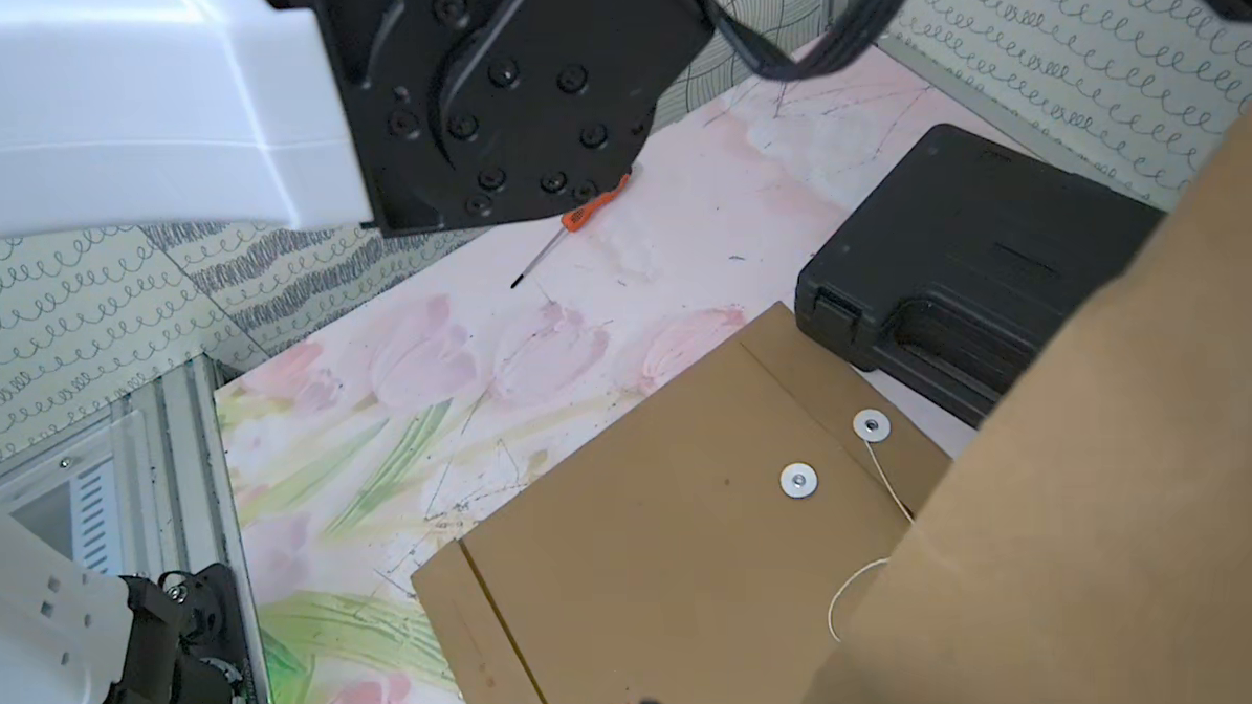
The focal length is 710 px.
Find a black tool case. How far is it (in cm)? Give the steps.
Pixel: (986, 239)
Edges: (870, 370), (1055, 167)
Size in pixels = sqrt((1055 - 870)**2 + (370 - 167)**2) = 275 px
Physical size ~ 18.9 cm
Depth = focal length * physical size / size in pixels = 710 * 18.9 / 275 = 48.8 cm
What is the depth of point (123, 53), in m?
0.128
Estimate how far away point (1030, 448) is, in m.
0.086
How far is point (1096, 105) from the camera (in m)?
0.566
